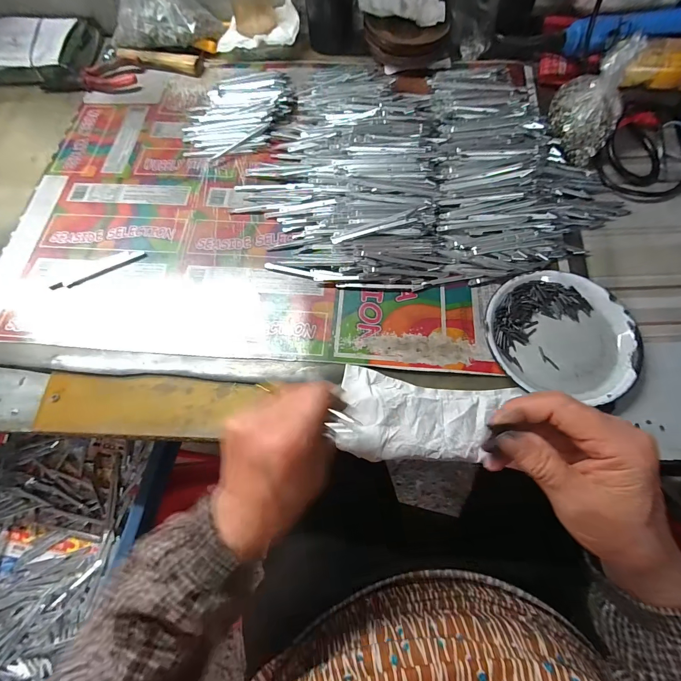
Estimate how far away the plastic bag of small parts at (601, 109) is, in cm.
38.5
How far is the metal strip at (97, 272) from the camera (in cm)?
38.0
